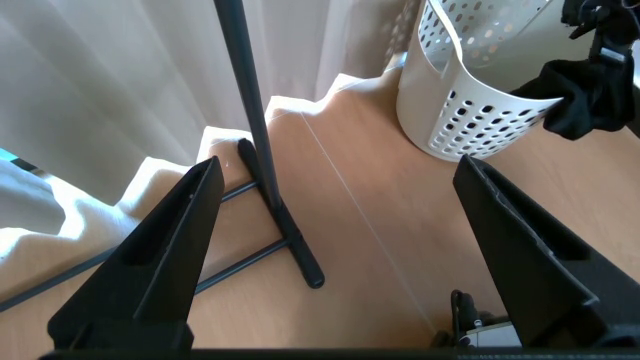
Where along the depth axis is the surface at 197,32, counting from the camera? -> ~53.8 centimetres
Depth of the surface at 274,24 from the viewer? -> ~66.4 centimetres
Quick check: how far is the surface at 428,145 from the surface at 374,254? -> ~30.1 centimetres
